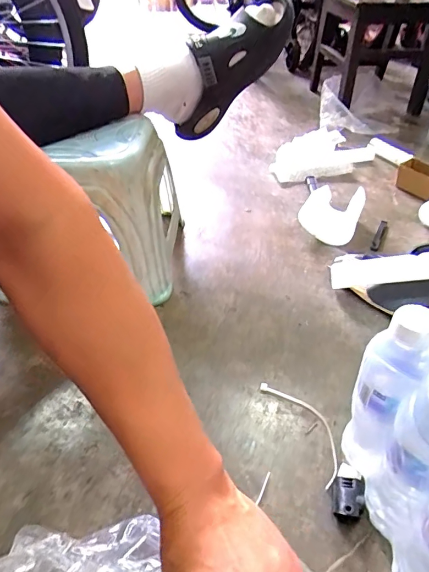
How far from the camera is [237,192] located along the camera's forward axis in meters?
0.963

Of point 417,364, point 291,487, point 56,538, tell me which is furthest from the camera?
point 291,487

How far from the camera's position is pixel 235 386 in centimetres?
54.7

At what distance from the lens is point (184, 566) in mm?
275

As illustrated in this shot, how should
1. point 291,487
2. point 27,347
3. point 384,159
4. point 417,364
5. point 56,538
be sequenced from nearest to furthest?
point 417,364, point 56,538, point 291,487, point 27,347, point 384,159

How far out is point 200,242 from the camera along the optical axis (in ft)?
2.624

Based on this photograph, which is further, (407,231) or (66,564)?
(407,231)

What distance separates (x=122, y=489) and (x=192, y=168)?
78.8 cm

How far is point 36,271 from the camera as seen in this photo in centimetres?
27.5

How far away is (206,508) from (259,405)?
0.768 feet

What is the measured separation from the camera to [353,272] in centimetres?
68.3

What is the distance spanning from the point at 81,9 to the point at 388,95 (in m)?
1.008

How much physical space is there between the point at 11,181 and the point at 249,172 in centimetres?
82.8

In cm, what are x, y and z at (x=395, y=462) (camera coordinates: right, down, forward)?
(14.8, 14.5, 34.4)

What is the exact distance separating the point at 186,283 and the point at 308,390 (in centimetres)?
27.1

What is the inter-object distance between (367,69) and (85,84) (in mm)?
1286

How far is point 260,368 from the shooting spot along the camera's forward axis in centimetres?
56.9

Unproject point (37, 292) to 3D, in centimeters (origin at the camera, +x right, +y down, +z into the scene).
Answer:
(-11.8, 0.5, 28.0)

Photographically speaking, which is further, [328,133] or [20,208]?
[328,133]

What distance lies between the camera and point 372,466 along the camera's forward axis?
0.447m

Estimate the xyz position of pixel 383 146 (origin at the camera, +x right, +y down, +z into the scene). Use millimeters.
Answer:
(426, -353, 1063)

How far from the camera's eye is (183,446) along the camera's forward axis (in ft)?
0.989

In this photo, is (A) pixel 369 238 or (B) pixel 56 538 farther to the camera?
(A) pixel 369 238
